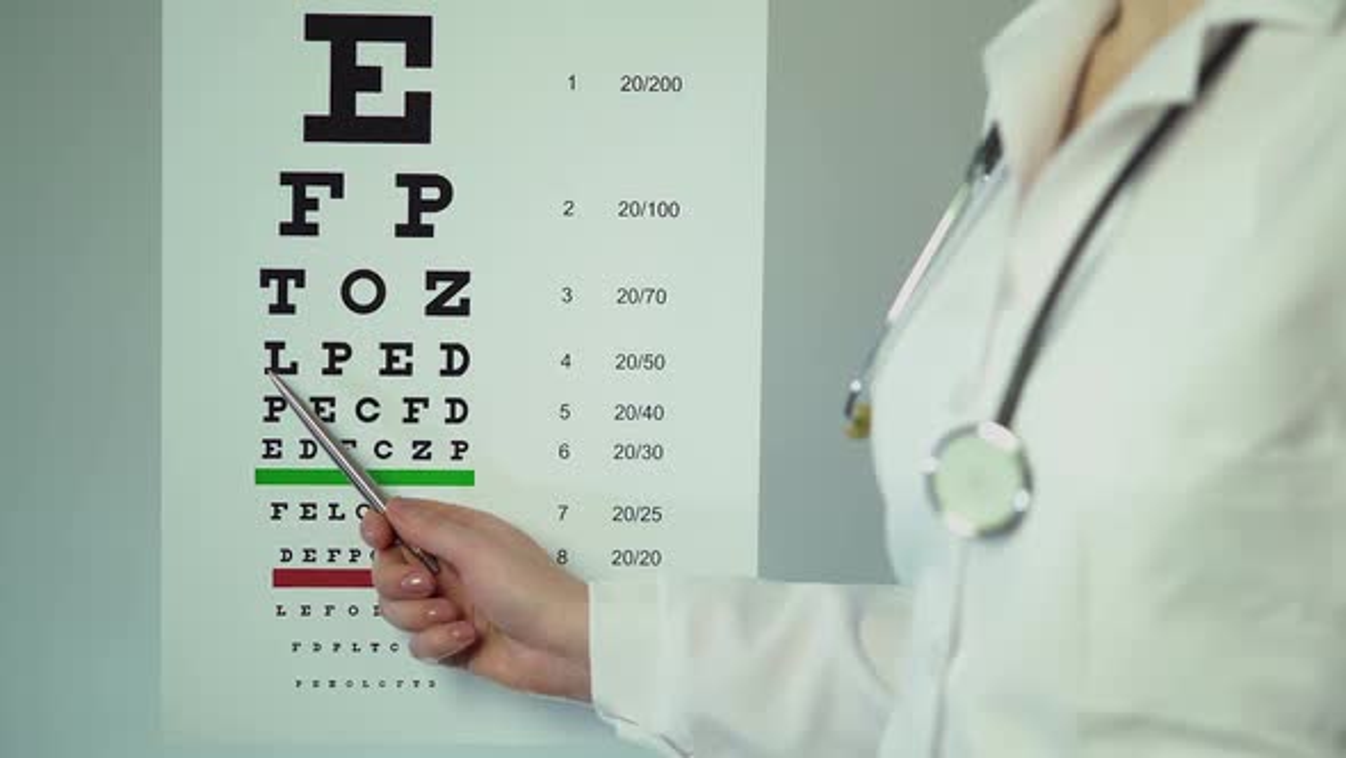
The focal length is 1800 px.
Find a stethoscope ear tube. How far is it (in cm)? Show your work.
Pixel: (920, 277)
Edge pixels: (847, 434), (998, 128)
Size in pixels = √((998 - 847)² + (434 - 128)²) = 341 px
Actual size ≈ 15.5 cm
Distance from the camera = focal length × actual size / size in pixels = 1800 × 15.5 / 341 = 81.8 cm
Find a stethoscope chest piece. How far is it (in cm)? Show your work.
Pixel: (979, 480)
Edge pixels: (975, 425), (986, 535)
Size in pixels = √((986 - 975)² + (535 - 425)²) = 111 px
Actual size ≈ 4.2 cm
Distance from the camera = focal length × actual size / size in pixels = 1800 × 4.2 / 111 = 68.1 cm
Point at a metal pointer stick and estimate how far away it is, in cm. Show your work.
Pixel: (345, 462)
Edge pixels: (268, 371), (436, 571)
Size in pixels = √((436 - 268)² + (571 - 371)²) = 261 px
Actual size ≈ 13.7 cm
Distance from the camera = focal length × actual size / size in pixels = 1800 × 13.7 / 261 = 94.5 cm
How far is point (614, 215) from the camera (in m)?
0.968
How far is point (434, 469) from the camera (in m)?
0.968
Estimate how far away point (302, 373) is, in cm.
96.7
